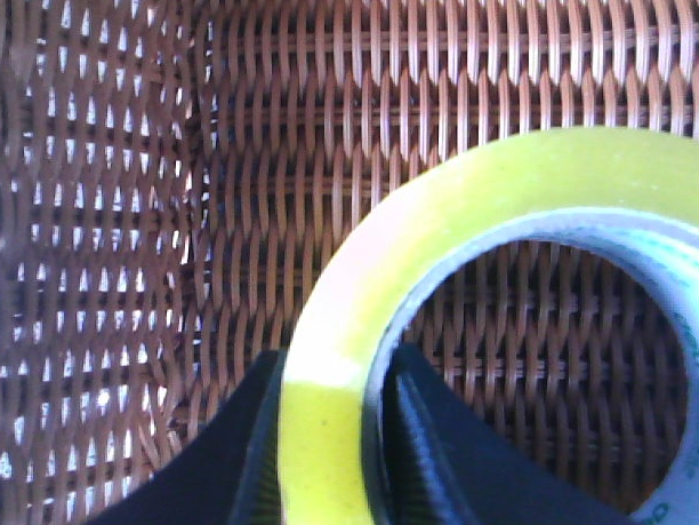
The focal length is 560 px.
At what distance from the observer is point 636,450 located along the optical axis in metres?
0.149

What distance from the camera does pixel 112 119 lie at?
15.2 cm

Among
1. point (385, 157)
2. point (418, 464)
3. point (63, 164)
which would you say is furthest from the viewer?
point (385, 157)

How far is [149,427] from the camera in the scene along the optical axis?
0.163 m

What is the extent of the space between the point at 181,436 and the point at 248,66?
112mm

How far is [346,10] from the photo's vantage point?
0.167 m

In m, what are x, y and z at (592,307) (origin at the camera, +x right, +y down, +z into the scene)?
(0.065, 0.012, 0.151)

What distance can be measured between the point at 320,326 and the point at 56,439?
88 mm

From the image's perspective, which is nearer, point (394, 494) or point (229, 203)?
point (394, 494)

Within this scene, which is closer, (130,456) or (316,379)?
(316,379)

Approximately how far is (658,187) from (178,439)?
0.141m

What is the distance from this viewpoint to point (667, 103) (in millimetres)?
152

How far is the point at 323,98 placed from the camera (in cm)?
16.8

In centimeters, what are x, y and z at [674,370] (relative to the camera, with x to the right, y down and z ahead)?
(8.4, 2.8, 14.7)

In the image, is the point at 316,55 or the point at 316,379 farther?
the point at 316,55

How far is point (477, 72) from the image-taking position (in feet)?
0.523

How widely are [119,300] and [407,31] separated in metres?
0.113

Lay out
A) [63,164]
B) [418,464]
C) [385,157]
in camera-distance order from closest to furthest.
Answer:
[418,464]
[63,164]
[385,157]

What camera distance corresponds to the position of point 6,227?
0.424ft

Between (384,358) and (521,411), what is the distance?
0.077m

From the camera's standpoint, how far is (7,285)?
13.0 cm

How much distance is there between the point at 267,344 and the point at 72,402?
5.3 cm

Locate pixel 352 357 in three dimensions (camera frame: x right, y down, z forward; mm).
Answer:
(0, 15, 92)
